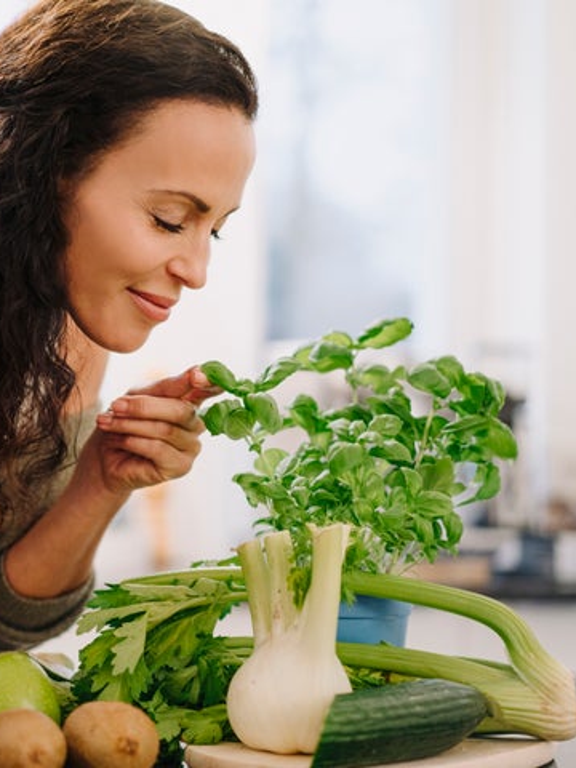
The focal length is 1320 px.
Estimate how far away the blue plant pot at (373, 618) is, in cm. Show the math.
Opposite edges: (337, 621), (408, 621)
Actual span ≈ 6.2 cm
Apparent span = 408 − 337 = 71 px
Depth = focal length × actual span / apparent span = 1320 × 6.2 / 71 = 115.3 cm
